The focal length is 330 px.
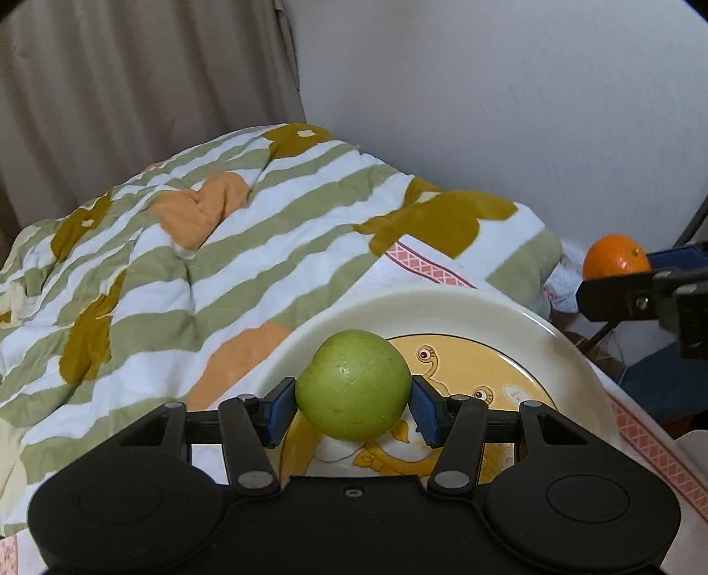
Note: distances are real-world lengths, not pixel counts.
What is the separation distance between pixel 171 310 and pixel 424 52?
0.740 m

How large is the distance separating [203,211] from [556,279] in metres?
0.736

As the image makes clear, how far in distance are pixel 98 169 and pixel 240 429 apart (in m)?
1.217

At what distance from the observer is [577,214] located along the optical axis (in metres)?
0.565

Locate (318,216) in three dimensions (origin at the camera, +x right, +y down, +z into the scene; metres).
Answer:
(-0.065, -0.131, 0.606)

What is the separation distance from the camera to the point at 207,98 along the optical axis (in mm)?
978

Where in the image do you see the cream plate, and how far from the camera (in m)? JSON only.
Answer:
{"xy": [443, 310], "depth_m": 0.199}

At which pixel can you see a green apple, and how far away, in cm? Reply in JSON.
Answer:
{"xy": [353, 384], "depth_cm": 12.4}

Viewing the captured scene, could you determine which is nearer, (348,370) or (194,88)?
(348,370)

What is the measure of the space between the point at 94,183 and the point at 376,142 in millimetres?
966

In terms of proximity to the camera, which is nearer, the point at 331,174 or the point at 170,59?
the point at 331,174

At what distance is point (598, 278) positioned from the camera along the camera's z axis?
0.114 metres

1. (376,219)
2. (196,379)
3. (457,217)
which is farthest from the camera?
(376,219)

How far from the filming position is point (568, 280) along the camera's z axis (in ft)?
1.956

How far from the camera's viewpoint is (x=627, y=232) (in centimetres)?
48.4

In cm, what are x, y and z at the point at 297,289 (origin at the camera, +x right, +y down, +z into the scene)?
(-7.6, 0.2, 44.6)

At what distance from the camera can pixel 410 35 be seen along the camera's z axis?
0.612m

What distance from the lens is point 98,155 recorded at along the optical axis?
0.810 m

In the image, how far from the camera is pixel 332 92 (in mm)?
929
